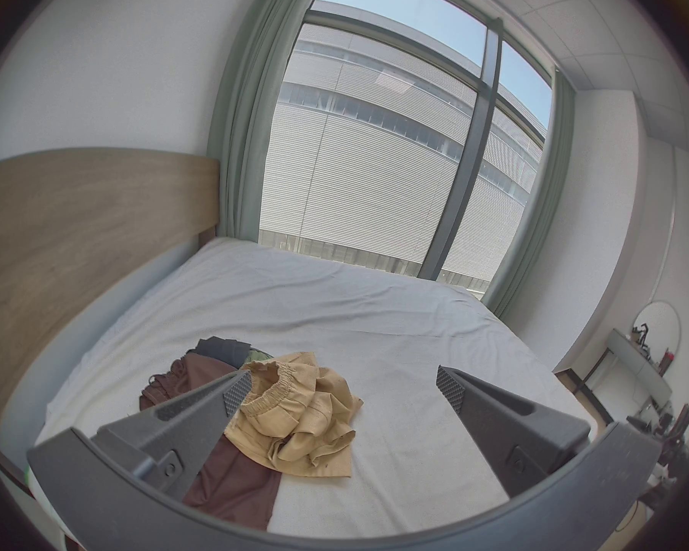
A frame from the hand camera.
Between the spot at pixel 444,199 and the spot at pixel 285,143, the greater distance from the camera belongs to the spot at pixel 444,199.
Between the spot at pixel 346,389 and the spot at pixel 482,193, the greater distance from the camera belongs to the spot at pixel 482,193.
Between the spot at pixel 235,340 and the spot at pixel 190,291, the greater distance from the camera belongs to the spot at pixel 190,291.
The distance separating the spot at pixel 235,340 and the spot at pixel 346,389 is roughly 31.0 cm.
In this image, the depth of the spot at pixel 406,285 is roughly 127.1 cm.
The segment joining the spot at pixel 482,193 and the spot at pixel 190,291 has a length of 194.1 cm.
Measured point to point, the spot at pixel 444,199 and the spot at pixel 406,285 are 78.5 cm apart.
